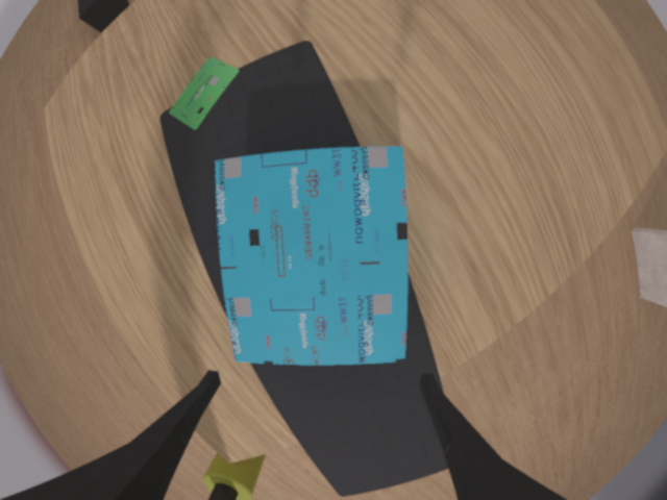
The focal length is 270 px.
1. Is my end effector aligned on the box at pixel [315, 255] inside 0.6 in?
no
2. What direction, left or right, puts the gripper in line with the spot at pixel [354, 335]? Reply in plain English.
To reach the spot at pixel [354, 335], the hand has to go right.
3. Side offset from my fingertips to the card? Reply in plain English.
The left/right gap between the gripper fingers and the card measures 6 in left.
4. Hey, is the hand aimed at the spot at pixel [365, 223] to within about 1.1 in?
no
